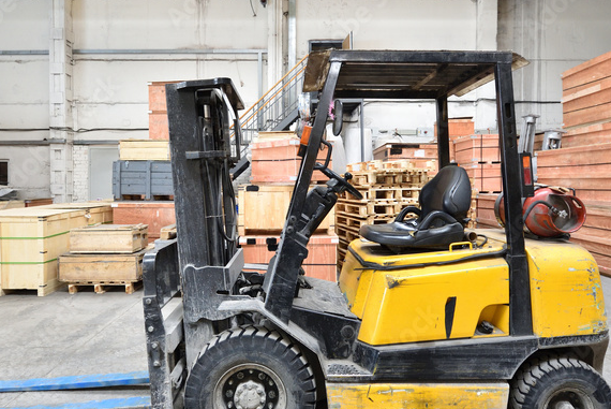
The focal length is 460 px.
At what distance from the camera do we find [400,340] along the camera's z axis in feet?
9.14

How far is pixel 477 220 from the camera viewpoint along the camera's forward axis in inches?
457

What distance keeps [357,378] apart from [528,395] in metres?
1.01

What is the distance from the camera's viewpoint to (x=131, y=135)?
1423 centimetres

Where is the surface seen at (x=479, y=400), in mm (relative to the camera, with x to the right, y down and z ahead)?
(1010, 1136, 2795)

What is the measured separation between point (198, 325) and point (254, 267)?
3.28 feet

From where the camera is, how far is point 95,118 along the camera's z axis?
14.2 meters

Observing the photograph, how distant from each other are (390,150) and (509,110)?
7303mm

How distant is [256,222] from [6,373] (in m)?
3.53

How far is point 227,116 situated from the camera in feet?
11.1

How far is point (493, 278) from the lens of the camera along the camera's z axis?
2800 millimetres

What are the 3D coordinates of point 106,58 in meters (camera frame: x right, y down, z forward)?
(-6.18, -4.54, 14.02)

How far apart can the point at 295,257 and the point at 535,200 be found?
60.1 inches

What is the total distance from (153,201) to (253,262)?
3516mm

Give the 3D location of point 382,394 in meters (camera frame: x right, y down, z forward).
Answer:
(0.44, 1.09, 2.76)

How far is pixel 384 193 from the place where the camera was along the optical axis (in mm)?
7948

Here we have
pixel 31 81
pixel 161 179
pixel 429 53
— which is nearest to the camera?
pixel 429 53

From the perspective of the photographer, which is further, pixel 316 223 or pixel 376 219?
pixel 376 219

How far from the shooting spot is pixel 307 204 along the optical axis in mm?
2819

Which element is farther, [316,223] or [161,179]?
[161,179]

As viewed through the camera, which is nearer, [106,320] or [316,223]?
[316,223]

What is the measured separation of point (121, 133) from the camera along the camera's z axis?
1426 centimetres

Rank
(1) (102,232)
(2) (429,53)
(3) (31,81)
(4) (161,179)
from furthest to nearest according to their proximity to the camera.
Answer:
(3) (31,81), (4) (161,179), (1) (102,232), (2) (429,53)
